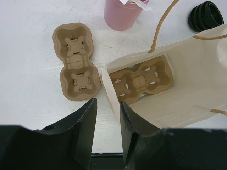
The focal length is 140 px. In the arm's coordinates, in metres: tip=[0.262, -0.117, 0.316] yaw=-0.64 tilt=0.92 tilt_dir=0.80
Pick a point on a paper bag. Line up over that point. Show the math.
Paper bag: at (198, 81)
Where the gripper would land: (98, 94)
Offset right in the image ≈ 0.226 m
Offset up in the image ≈ 0.033 m
Image right, in the arm's axes = (cos(yaw), sin(yaw)) = (cos(-0.64), sin(-0.64)) = (0.802, -0.597)
Image up, in the arm's axes = (-sin(yaw), cos(yaw)) = (0.597, 0.802)
Move = offset right · image right + offset up · image up = 0.226 · (0.802, -0.597) + 0.033 · (0.597, 0.802) = (0.201, -0.108) m
New position = tip + move = (0.262, -0.117) + (0.201, -0.108) = (0.463, -0.225) m
Length of the move = √(0.201² + (-0.108)²) = 0.228 m
Lined up before the move (within 0.02 m)? 0.228 ≥ 0.02, so no
